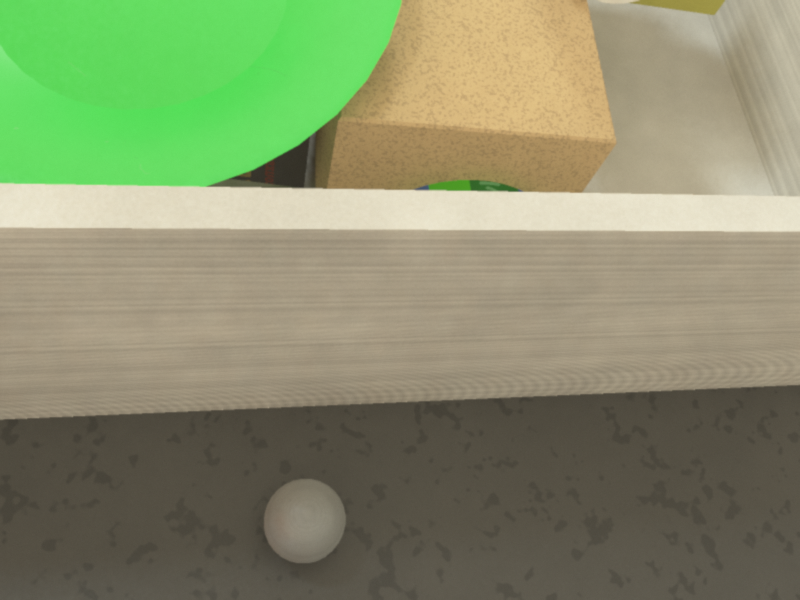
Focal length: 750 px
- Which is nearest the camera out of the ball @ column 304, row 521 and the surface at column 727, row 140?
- the ball @ column 304, row 521
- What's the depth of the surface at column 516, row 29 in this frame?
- ~23.5 centimeters
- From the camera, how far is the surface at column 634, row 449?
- ~27.6 centimeters
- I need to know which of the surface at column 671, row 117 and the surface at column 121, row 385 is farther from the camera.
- the surface at column 671, row 117
